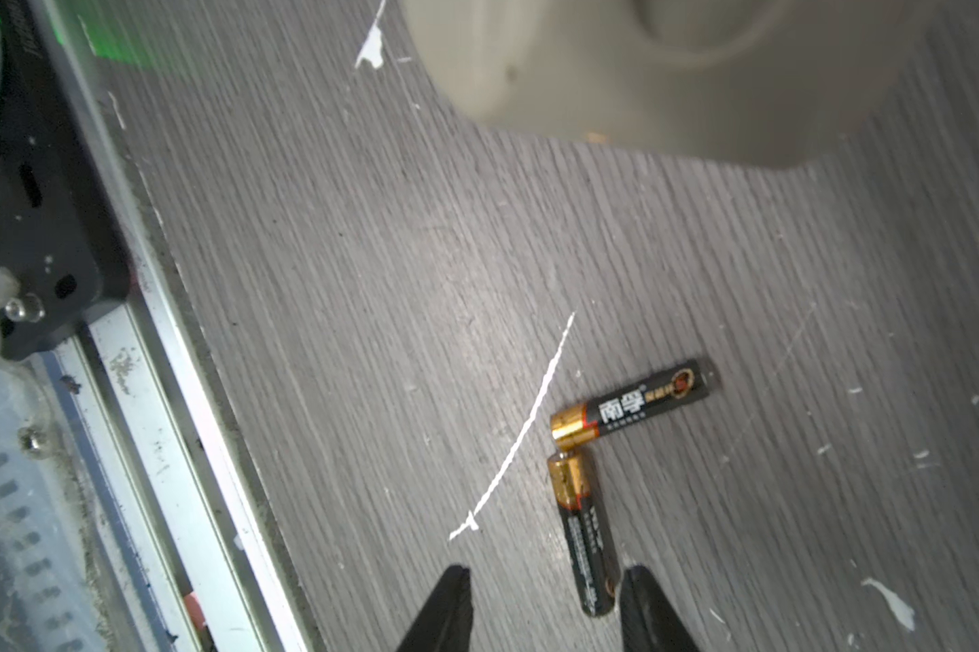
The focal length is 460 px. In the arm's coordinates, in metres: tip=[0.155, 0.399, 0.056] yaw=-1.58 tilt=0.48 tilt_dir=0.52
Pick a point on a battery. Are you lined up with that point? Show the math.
Battery: pixel (675, 386)
Where the gripper would land: (575, 512)
Gap right in the picture ≈ 0.028 m
Gap up in the picture ≈ 0.035 m
Picture right, in the arm's axes = (cos(yaw), sin(yaw)) = (cos(-1.58), sin(-1.58)) = (-0.009, -1.000)
Picture up, in the arm's axes = (-sin(yaw), cos(yaw)) = (1.000, -0.009)
Move = gap right * picture right + gap up * picture up = 0.028 * (-0.009, -1.000) + 0.035 * (1.000, -0.009) = (0.035, -0.028) m
Target = tip + move = (0.155, 0.399) + (0.035, -0.028) = (0.190, 0.371) m
Length of the move = sqrt(0.035^2 + (-0.028)^2) = 0.045 m
Lined up (within 0.02 m)? 0.045 >= 0.02, so no
